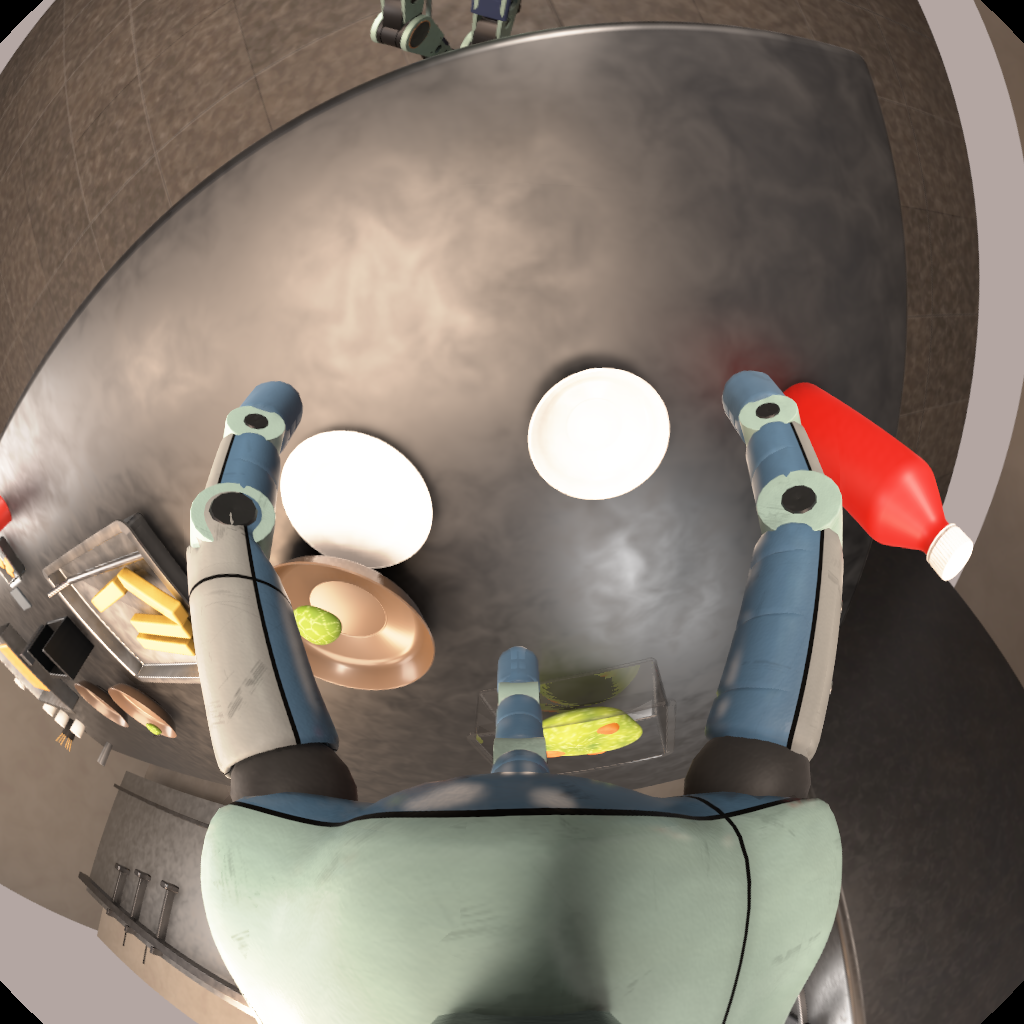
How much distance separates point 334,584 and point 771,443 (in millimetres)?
525

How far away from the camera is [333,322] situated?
33.0 cm

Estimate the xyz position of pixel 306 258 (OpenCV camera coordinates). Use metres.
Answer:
(-0.183, -0.226, 0.294)

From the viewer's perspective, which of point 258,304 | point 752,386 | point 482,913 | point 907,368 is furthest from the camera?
point 907,368

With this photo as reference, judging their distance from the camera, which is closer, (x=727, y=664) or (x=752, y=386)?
(x=727, y=664)

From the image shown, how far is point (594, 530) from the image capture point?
464 millimetres

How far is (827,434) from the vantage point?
11.47 inches

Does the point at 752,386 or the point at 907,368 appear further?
the point at 907,368

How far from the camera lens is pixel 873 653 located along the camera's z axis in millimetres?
881

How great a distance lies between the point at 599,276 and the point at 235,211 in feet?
1.131

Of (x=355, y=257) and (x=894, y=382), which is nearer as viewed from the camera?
(x=355, y=257)

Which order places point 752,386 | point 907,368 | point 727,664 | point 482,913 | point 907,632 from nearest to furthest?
point 482,913 < point 727,664 < point 752,386 < point 907,632 < point 907,368

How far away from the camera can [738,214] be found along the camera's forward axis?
10.55 inches

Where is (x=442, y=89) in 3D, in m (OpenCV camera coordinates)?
(-0.057, -0.344, 0.213)

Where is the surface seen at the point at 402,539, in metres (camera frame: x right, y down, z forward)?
(-0.124, 0.031, 0.461)

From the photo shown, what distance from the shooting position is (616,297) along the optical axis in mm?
322

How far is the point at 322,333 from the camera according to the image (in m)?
0.335

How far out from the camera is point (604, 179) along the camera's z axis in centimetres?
26.2

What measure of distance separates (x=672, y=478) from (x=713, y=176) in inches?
12.18

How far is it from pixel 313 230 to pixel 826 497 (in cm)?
40.0

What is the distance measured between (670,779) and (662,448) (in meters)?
1.097

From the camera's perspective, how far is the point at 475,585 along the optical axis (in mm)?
512

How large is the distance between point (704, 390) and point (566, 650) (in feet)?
1.335
